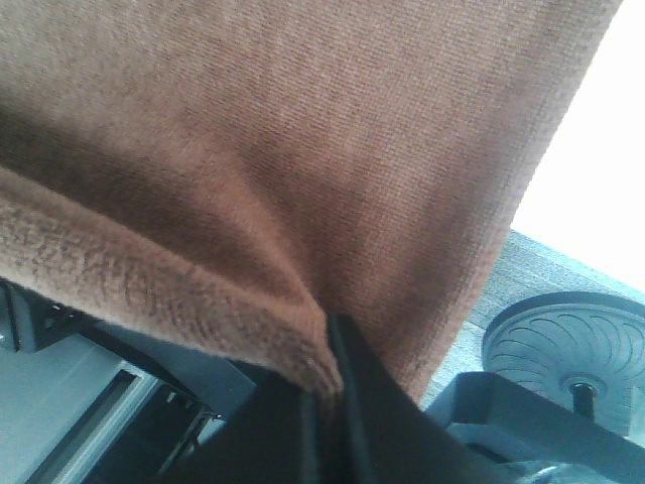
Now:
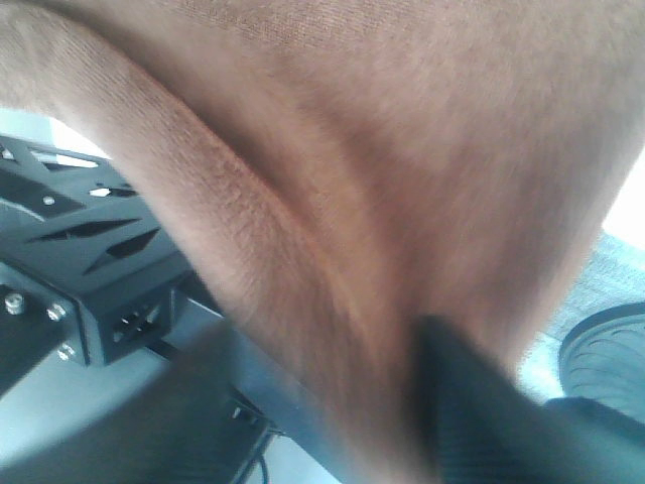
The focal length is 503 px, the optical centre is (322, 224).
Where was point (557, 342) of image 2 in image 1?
[481, 330]
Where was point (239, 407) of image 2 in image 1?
[174, 392]
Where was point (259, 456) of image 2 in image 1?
[193, 439]
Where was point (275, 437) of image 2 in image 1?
[210, 420]
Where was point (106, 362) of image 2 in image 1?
[36, 347]
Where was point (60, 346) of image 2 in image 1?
out of view
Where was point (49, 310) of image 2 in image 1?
out of view
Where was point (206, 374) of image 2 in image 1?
on the gripper
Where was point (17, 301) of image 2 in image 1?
out of view
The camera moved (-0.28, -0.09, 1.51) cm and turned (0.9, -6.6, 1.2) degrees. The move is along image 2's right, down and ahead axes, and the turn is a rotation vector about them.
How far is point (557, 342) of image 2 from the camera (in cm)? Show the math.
Same point in image 1: (481, 330)
Lens distortion: small
With the camera's turn undone = (481, 330) rotated by (-0.9, 6.6, -1.2) degrees = (551, 339)
Disparity in x = 551 - 557 = -6 px, too small to triangulate
Estimated depth ~ 100.6 cm
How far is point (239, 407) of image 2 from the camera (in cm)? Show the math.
Same point in image 1: (174, 392)
Lens distortion: small
With the camera's turn undone = (174, 392) rotated by (-0.9, 6.6, -1.2) degrees = (238, 399)
Disparity in y = 399 - 407 = -8 px, too small to triangulate
Estimated depth ~ 36.4 cm
